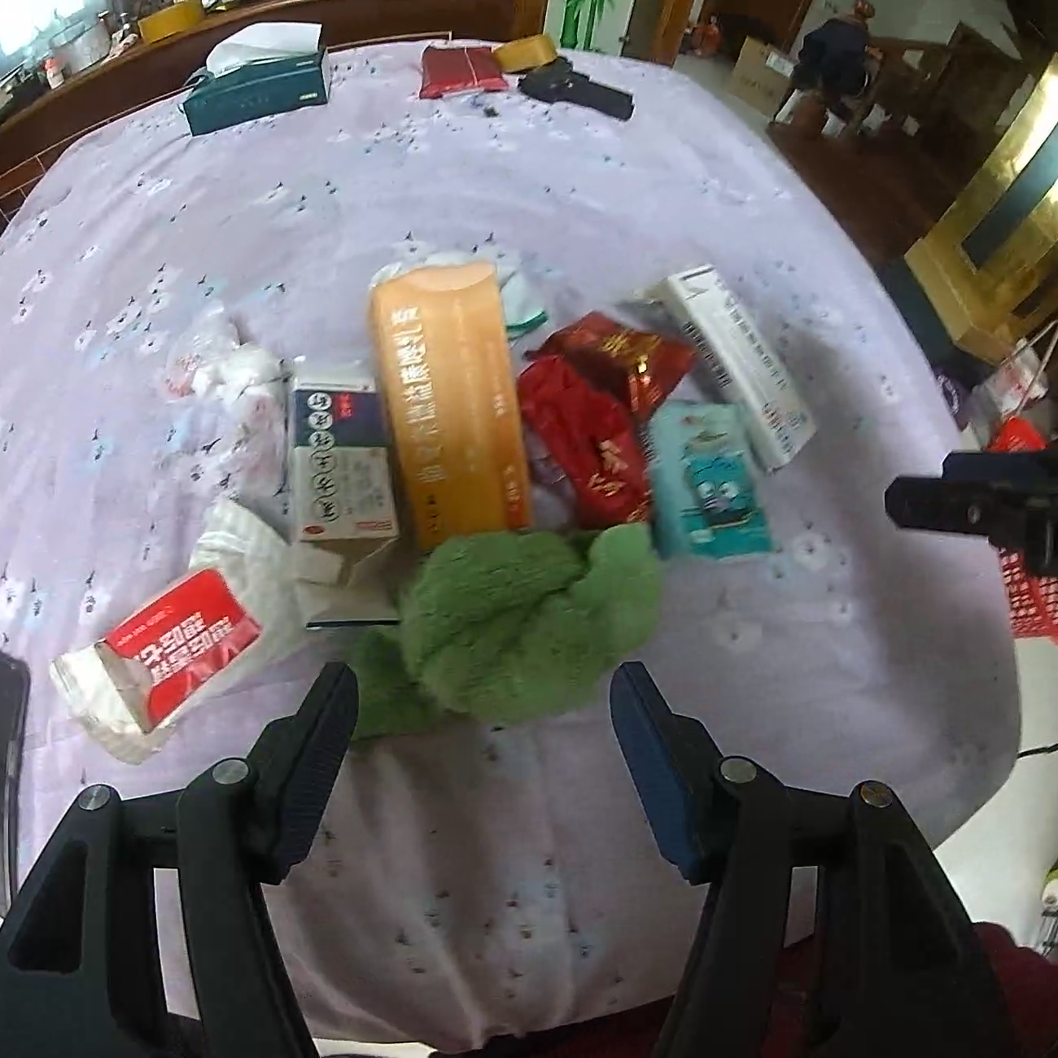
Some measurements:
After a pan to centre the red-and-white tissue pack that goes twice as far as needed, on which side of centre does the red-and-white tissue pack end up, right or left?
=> right
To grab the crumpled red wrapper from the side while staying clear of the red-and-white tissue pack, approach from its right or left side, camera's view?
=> right
